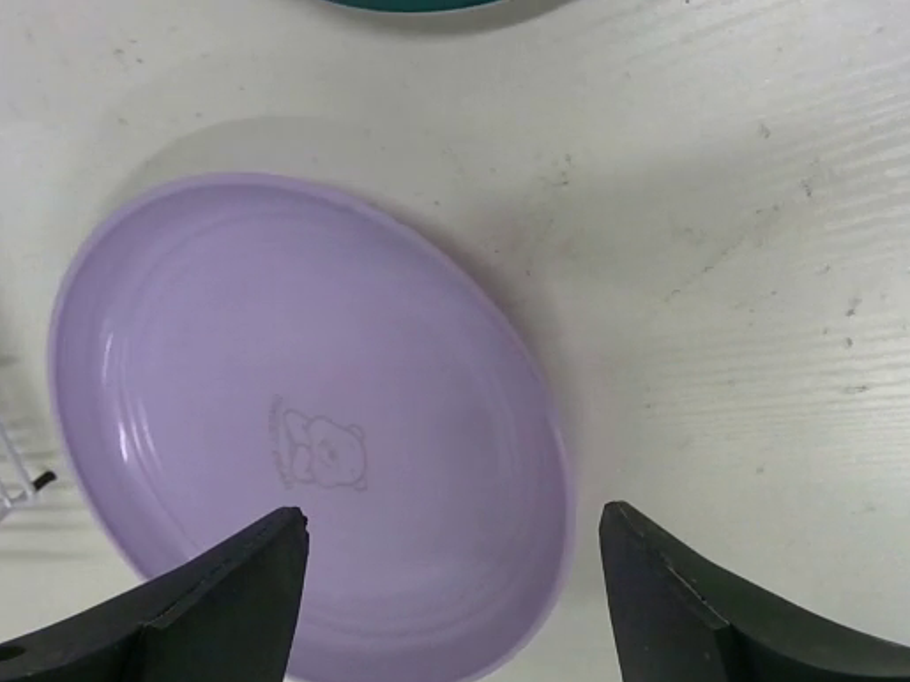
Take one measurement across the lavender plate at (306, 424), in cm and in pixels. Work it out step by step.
Physical size ≈ 19.8 cm
Opposite edges: (72, 265), (557, 592)
Size in pixels = √((557 − 72)² + (592 − 265)²) = 585 px
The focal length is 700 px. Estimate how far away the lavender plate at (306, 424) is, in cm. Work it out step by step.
Distance from the camera = focal length × physical size / size in pixels = 700 × 19.8 / 585 = 23.7 cm
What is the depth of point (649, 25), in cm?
17.1
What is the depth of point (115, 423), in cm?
27.9
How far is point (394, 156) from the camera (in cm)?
20.4
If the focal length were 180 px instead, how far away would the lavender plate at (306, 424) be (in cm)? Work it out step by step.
Distance from the camera = focal length × physical size / size in pixels = 180 × 19.8 / 585 = 6.1 cm
